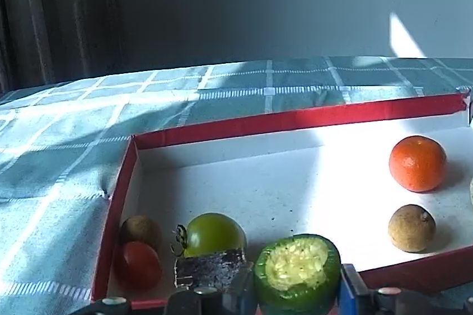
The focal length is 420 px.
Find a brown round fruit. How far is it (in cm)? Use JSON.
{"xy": [412, 228], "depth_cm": 23.1}
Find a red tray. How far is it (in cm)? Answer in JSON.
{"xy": [429, 272], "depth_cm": 20.0}
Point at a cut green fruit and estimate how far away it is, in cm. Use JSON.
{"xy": [296, 290], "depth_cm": 13.5}
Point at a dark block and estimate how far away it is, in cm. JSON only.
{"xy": [209, 271], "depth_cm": 18.7}
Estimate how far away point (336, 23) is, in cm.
111.4
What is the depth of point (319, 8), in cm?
110.3
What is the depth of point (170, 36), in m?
1.223
